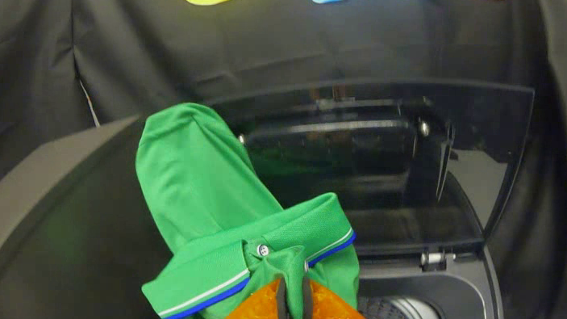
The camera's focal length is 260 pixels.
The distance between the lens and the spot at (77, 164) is 191 mm.
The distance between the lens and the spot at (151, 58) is 761 mm.
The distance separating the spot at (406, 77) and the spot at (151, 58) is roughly 810 mm.
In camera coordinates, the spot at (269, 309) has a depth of 100 mm.
